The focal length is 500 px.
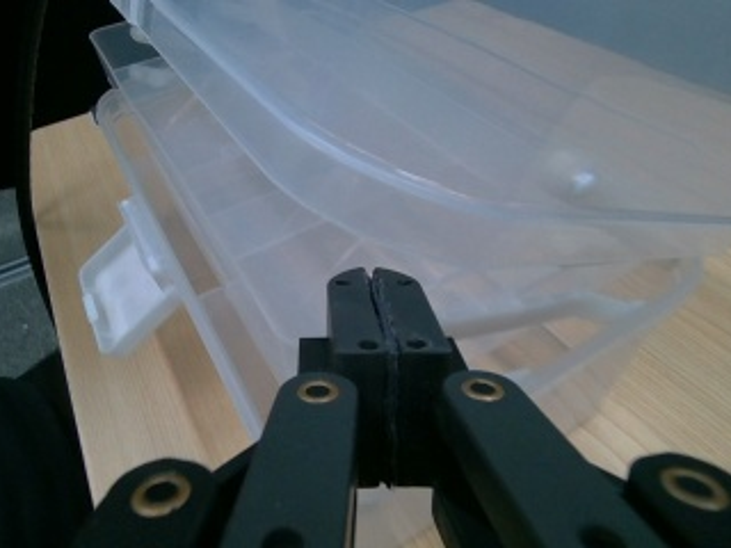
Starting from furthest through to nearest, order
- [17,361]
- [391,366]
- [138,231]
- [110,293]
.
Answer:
[17,361] > [110,293] > [138,231] > [391,366]

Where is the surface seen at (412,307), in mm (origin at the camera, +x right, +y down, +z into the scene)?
(9, 6, 96)

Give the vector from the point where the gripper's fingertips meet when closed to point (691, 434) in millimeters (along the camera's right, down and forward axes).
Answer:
(160, 71, 144)

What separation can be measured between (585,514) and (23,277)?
1531 millimetres

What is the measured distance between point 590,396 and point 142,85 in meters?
0.339

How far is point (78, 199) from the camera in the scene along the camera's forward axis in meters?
0.415

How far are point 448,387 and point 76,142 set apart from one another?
20.99 inches

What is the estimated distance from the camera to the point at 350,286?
108 millimetres

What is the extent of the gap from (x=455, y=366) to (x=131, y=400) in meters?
0.251

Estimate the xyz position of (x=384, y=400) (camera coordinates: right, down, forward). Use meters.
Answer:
(0.003, 0.021, 0.082)

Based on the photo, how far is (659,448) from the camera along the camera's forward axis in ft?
0.827

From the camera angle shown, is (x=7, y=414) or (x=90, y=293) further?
(x=7, y=414)

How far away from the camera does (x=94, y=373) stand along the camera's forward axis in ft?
0.953

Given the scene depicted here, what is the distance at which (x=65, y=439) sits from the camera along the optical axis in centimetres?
30.1

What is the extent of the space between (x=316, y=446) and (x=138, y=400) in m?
0.257

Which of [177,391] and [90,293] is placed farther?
[177,391]

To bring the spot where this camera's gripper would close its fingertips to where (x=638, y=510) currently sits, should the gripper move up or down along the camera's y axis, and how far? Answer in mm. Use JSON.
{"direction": "down", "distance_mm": 17}

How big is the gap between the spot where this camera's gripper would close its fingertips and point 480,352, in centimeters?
19.1

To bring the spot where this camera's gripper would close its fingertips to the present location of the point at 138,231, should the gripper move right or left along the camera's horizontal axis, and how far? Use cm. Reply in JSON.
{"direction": "left", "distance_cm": 10.8}

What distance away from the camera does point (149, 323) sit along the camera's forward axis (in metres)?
0.221

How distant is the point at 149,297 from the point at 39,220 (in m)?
0.251

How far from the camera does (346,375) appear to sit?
3.17 inches

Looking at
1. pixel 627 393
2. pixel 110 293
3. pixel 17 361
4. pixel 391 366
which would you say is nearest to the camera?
pixel 391 366

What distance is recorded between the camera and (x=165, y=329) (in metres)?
0.313

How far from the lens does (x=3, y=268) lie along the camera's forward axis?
128.3 cm

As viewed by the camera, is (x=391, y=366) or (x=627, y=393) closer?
(x=391, y=366)

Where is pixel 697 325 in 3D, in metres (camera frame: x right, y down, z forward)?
(0.193, 0.030, 0.303)
